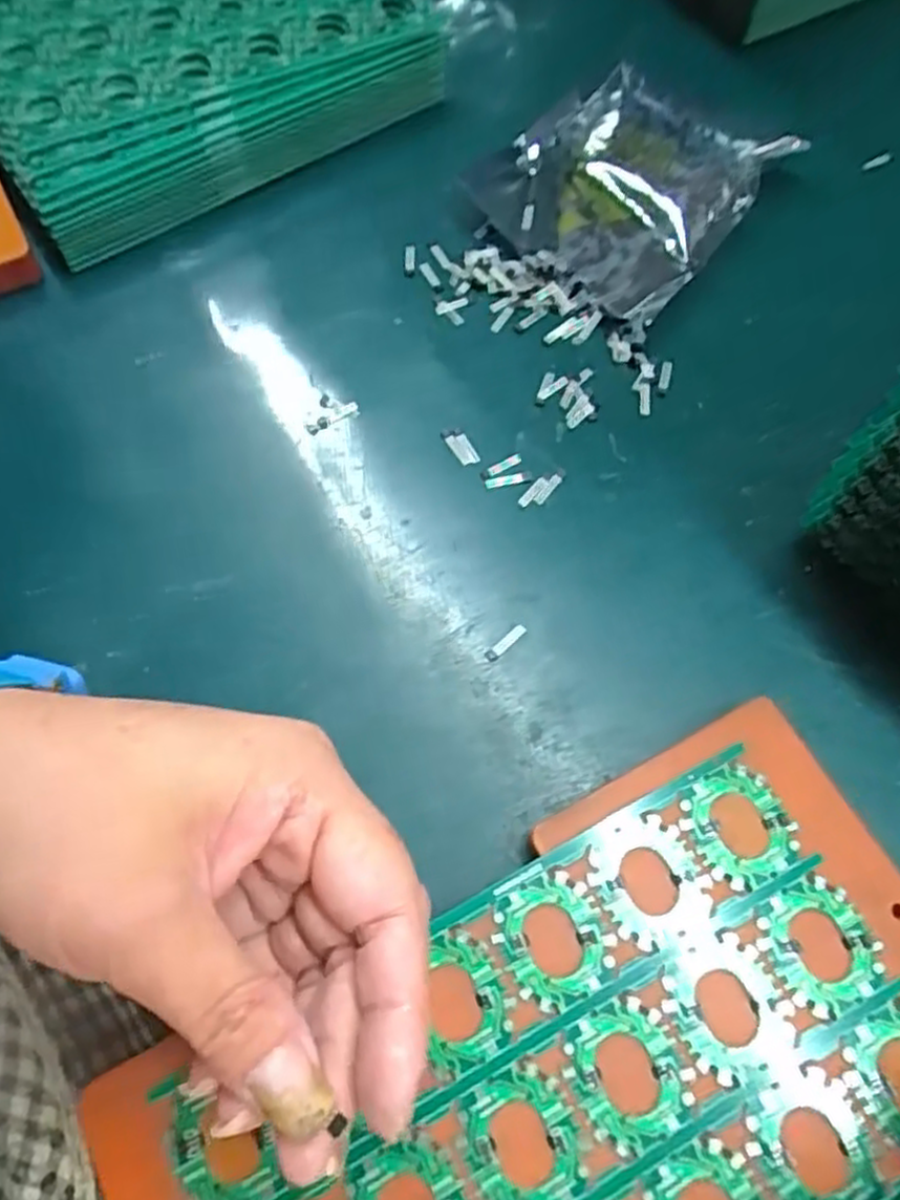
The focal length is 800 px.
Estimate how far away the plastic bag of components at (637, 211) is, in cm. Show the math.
Endpoints: (786, 135), (620, 322)
Real span ≈ 11.5 cm
Apparent span = √((786 - 620)² + (322 - 135)²) = 250 px
Distance from the camera = focal length · real span / apparent span = 800 · 11.5 / 250 = 36.8 cm
